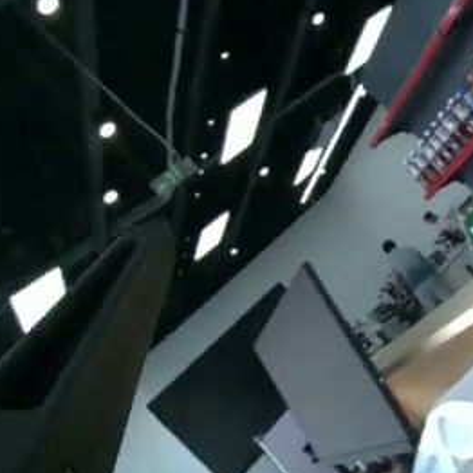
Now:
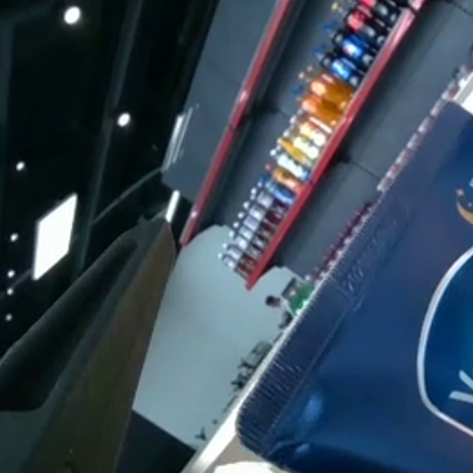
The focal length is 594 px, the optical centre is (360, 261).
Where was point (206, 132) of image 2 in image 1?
[410, 36]
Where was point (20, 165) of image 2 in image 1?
[225, 55]
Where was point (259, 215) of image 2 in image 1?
[451, 127]
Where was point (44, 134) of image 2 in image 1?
[246, 27]
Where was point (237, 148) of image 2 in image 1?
[443, 55]
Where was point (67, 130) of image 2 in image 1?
[268, 25]
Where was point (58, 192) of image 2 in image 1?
[251, 85]
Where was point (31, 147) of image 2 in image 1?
[234, 38]
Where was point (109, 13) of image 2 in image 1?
out of view
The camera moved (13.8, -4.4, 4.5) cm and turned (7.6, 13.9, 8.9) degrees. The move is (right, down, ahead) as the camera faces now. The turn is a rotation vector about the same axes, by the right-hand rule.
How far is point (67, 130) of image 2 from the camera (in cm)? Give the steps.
In image 1: (268, 25)
Lens distortion: small
Without the rotation = (268, 25) rotated by (-7.6, -13.9, -8.9) degrees = (88, 127)
Parallax in x = 88 − 67 = 21 px
Pixels from centre = 88 − 360 = -272 px
Depth = (focal length × move right − pixels from centre × move ahead) ÷ parallax = (594 × 13.8 − (-272) × 4.5) ÷ 21 = (8197.2 − (-1224)) ÷ 21 = 9421.2 ÷ 21 = 448.6 cm
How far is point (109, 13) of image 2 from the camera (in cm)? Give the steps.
In image 1: out of view, so can't triangulate
Depth ≈ 414.2 cm
